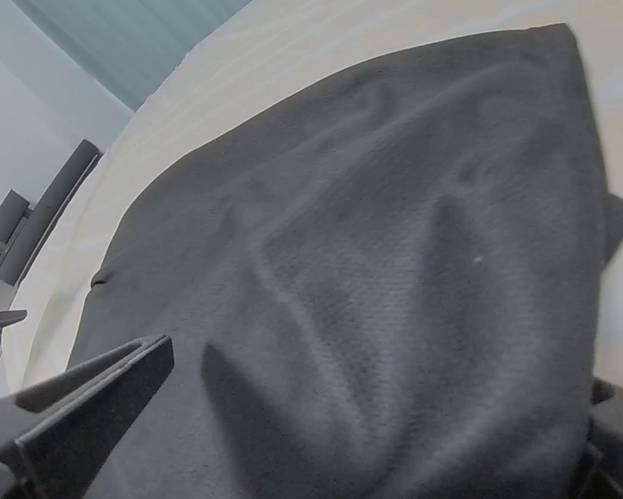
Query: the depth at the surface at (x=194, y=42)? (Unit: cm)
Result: roughly 151 cm
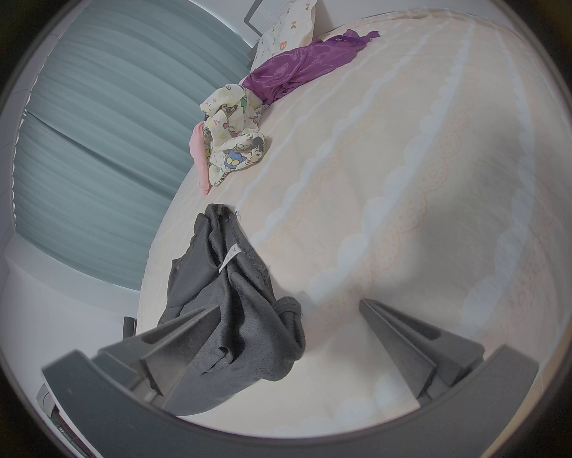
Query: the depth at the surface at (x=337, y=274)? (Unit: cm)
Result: roughly 9 cm
